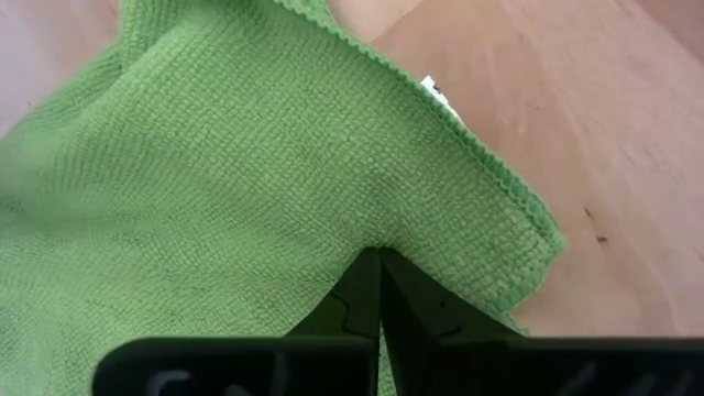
<question>In the picture from the camera on the wrist, what's the up/down difference between the green cloth near column 376, row 218 and the gripper's direction line?</question>
<answer>From the hand camera's perspective, the green cloth near column 376, row 218 is offset from the gripper centerline by 1.4 cm up.</answer>
<question>Where along the depth axis is the green cloth near column 376, row 218, counting from the camera?</question>
<answer>The distance between the lens and the green cloth near column 376, row 218 is 10.6 cm.</answer>
